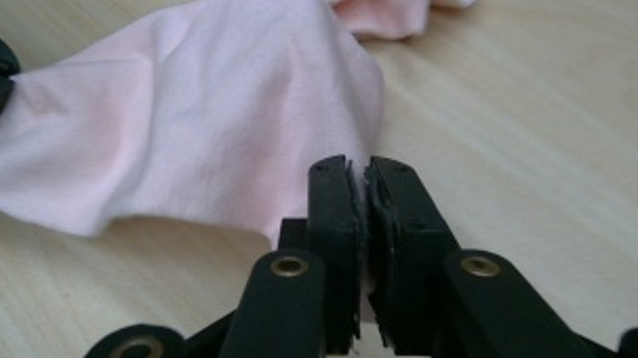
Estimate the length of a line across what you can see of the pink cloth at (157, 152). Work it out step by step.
Real span ≈ 11.7 cm
Opposite edges: (17, 218), (368, 54)
Span in the image = sqrt((368 - 17)^2 + (218 - 54)^2) = 387 px
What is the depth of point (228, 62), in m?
0.112
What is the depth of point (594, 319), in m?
0.137
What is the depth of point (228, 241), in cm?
15.5
